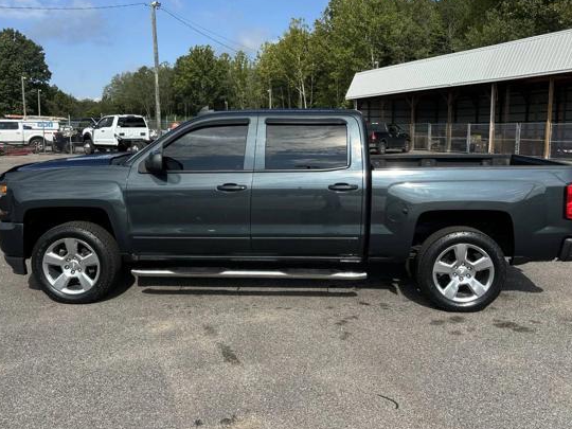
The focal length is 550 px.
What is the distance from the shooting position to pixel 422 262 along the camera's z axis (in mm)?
4962

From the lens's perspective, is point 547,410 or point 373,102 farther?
point 373,102

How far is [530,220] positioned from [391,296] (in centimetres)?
149

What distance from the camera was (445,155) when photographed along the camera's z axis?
20.7 feet

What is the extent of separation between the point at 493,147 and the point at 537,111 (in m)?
9.20

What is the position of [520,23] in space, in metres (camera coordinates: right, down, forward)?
(17.51, -14.23, 40.34)

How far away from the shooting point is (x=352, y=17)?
5058cm

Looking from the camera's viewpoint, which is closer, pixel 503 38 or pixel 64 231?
pixel 64 231

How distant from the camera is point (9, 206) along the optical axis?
17.0 feet

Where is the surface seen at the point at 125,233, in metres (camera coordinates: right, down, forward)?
(-1.49, 0.18, 5.11)

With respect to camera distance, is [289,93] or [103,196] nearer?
[103,196]

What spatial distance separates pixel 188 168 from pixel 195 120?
47cm

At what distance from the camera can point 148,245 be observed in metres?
5.13

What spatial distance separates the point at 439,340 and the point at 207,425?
2.07 m

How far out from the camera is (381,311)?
5.02 meters

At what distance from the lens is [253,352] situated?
4163 millimetres

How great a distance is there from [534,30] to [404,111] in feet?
36.8

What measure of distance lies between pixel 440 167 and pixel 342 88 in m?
54.2

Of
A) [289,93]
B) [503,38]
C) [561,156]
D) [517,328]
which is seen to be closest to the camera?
[517,328]

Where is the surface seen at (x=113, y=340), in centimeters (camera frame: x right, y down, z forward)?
(-137, 100, 440)

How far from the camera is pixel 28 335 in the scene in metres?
4.52

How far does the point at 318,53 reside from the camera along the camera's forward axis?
6200 centimetres

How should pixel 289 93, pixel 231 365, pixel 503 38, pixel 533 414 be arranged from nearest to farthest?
pixel 533 414, pixel 231 365, pixel 503 38, pixel 289 93
